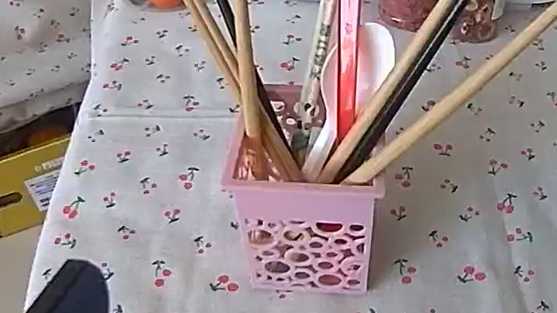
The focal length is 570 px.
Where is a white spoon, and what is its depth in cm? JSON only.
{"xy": [374, 40], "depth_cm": 28.2}
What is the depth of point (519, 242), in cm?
34.7
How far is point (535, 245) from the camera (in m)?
0.35
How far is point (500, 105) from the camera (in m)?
0.45
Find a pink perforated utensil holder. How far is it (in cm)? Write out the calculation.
Position in the image: (302, 234)
Endpoints: (233, 203), (372, 228)
Span in pixels = sqrt((372 - 233)**2 + (228 - 203)**2) = 141 px
True span ~ 7.0 cm
Distance = focal length * true span / span in pixels = 570 * 7.0 / 141 = 28.3 cm
